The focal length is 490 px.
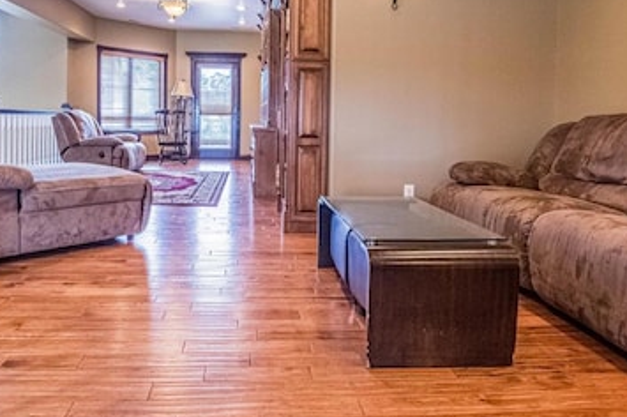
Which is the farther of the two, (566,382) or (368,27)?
(368,27)

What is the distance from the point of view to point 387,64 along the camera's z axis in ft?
12.6

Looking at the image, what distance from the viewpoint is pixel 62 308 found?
2.36 meters

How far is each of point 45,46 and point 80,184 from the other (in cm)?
544

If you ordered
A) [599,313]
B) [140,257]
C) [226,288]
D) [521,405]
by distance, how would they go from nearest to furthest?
[521,405]
[599,313]
[226,288]
[140,257]

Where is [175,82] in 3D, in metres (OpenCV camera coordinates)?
(-2.93, -2.68, 9.85)

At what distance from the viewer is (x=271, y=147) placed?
567 cm

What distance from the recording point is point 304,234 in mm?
4067

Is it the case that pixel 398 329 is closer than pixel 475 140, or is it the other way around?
pixel 398 329

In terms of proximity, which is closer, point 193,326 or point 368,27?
point 193,326

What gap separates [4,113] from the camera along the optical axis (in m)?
5.41

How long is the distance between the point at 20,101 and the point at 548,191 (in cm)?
743

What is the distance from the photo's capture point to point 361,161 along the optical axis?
396 cm

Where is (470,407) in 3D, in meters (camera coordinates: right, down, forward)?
(0.50, 0.64, 1.80)

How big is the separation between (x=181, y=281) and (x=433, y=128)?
2.33 m

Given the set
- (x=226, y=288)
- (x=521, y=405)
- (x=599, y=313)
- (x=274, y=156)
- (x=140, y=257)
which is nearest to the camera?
(x=521, y=405)

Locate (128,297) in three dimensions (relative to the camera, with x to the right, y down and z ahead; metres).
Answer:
(-0.97, 0.45, 2.53)

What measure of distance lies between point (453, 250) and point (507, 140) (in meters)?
2.42

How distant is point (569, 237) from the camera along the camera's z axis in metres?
2.44

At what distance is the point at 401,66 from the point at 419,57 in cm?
16

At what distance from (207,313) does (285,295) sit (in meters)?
0.45

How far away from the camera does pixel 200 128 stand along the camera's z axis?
1024 centimetres

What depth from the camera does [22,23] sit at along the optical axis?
22.8ft
